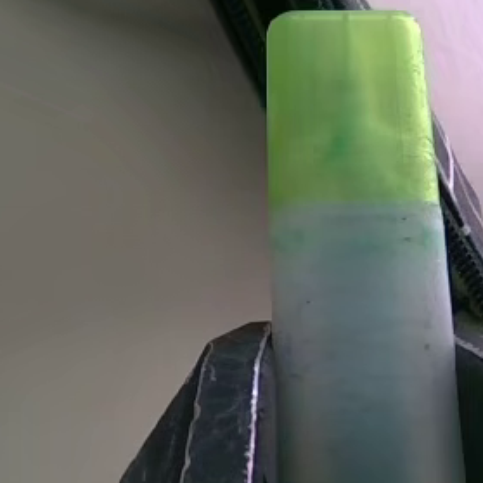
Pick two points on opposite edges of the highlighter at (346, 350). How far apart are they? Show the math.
Real span ≈ 2.3 cm
Opposite edges: (276, 353), (454, 347)
Span in pixels = √((454 - 276)² + (353 - 347)²) = 178 px
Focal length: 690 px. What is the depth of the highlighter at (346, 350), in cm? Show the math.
Depth = focal length · real span / span in pixels = 690 · 2.3 / 178 = 8.9 cm
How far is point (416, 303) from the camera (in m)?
0.09
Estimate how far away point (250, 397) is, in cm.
7.3
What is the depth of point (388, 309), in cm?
8.5
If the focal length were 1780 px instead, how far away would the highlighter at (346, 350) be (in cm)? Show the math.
Depth = focal length · real span / span in pixels = 1780 · 2.3 / 178 = 23.0 cm
